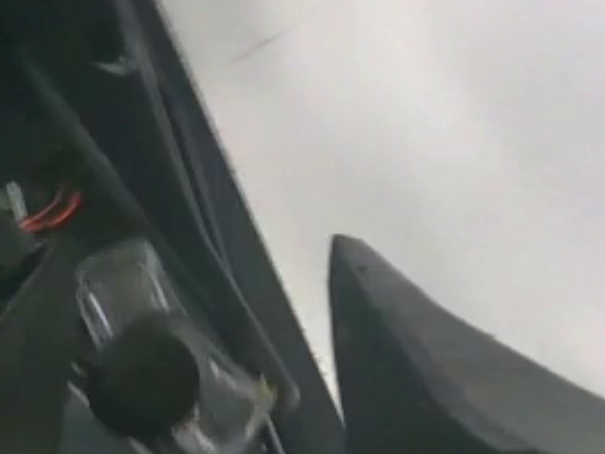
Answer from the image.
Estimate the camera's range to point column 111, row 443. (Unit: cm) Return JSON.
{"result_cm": 44.4}
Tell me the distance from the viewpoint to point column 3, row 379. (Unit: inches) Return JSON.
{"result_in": 3.8}
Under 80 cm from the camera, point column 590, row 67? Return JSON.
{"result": true}
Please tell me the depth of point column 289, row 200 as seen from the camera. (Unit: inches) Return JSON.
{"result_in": 17.5}
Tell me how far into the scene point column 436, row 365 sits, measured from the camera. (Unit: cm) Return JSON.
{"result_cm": 9.4}
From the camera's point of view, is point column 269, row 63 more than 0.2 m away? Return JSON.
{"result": true}
